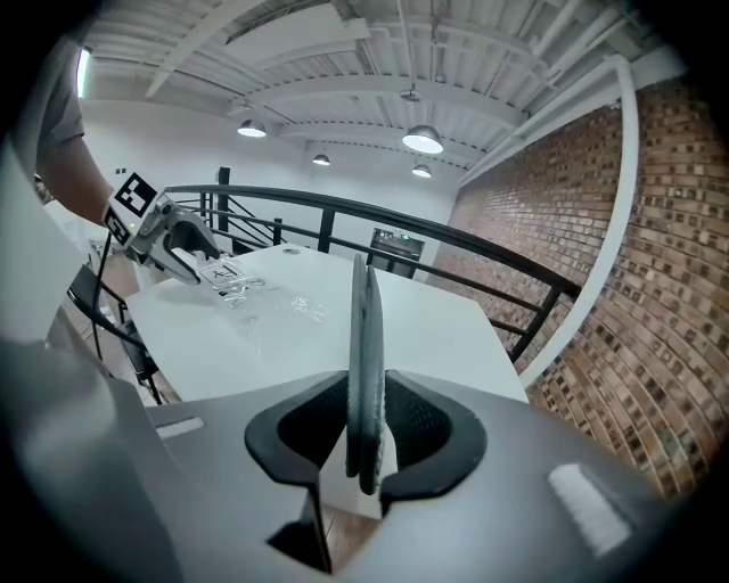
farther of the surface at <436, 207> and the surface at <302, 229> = the surface at <436, 207>
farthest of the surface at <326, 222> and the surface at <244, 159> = the surface at <244, 159>
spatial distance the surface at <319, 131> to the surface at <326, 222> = 15 feet
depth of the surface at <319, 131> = 12 feet
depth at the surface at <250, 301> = 1 foot
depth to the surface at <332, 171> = 17 feet
